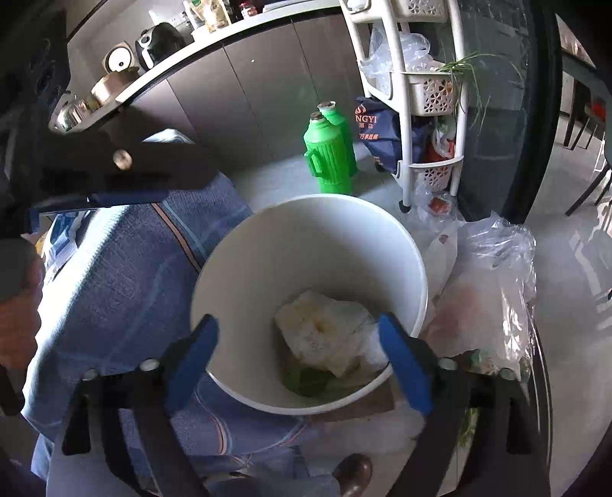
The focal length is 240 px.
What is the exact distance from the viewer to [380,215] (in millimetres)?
189

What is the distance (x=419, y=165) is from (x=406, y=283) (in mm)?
567

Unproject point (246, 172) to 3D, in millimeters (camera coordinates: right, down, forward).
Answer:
(-281, -445, 1171)

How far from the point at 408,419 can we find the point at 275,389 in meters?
0.41

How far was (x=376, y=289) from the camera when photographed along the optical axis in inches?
10.38

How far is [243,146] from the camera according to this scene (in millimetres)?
1041

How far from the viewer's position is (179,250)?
0.20 metres

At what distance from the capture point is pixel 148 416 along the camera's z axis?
45 mm

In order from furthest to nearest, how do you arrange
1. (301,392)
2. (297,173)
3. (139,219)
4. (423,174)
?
(297,173), (423,174), (301,392), (139,219)

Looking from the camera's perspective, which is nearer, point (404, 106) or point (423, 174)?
point (404, 106)

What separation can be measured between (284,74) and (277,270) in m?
0.92

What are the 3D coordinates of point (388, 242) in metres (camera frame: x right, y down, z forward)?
(0.078, -0.012, 0.195)

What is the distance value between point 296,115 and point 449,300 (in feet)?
3.13

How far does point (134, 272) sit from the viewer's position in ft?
0.51

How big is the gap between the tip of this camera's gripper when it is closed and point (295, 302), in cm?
20.3

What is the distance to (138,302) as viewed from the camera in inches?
6.17

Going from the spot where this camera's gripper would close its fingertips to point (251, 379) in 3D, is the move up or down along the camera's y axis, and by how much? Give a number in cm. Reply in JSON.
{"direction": "down", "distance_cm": 8.0}

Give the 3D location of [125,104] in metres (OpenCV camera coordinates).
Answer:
(-0.879, -0.770, 0.740)

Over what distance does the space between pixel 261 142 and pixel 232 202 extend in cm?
90.3

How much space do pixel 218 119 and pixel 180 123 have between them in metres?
0.20

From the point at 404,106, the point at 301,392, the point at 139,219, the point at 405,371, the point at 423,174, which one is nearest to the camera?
the point at 405,371

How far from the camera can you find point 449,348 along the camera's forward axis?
1.228 feet

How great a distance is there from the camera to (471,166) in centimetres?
55.0

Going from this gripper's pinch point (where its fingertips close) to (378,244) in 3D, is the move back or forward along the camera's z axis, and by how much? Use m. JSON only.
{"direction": "forward", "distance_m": 0.083}

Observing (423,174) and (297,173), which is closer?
(423,174)

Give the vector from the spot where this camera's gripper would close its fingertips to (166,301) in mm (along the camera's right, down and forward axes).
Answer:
(-120, 3, 53)
